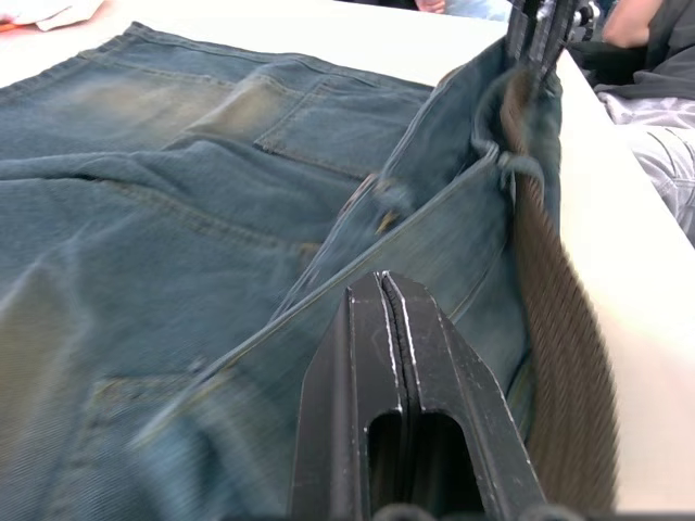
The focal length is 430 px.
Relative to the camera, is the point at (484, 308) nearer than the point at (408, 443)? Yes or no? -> no
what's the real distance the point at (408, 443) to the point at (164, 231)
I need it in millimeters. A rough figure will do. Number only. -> 190
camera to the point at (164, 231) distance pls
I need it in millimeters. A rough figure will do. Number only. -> 216
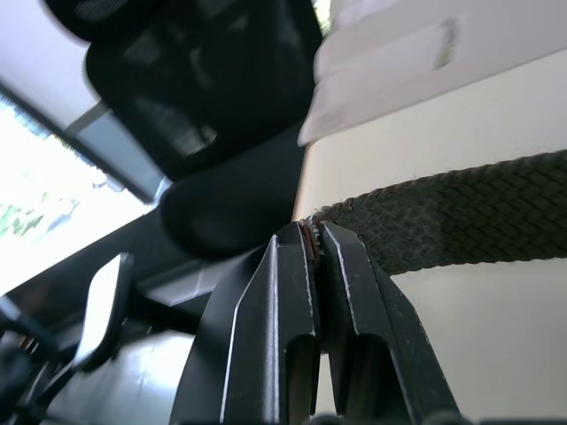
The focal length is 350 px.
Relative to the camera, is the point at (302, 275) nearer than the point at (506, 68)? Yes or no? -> yes
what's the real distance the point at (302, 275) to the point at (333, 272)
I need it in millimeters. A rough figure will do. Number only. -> 8
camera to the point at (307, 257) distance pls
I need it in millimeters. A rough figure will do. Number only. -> 77
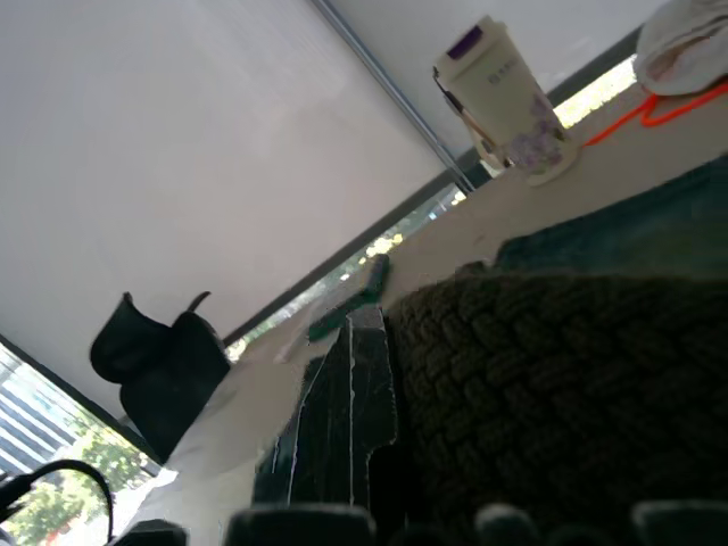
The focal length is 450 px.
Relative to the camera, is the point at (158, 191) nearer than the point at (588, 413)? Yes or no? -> no
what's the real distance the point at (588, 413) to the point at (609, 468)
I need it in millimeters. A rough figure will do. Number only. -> 8
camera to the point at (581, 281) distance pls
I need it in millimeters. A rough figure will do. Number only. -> 82
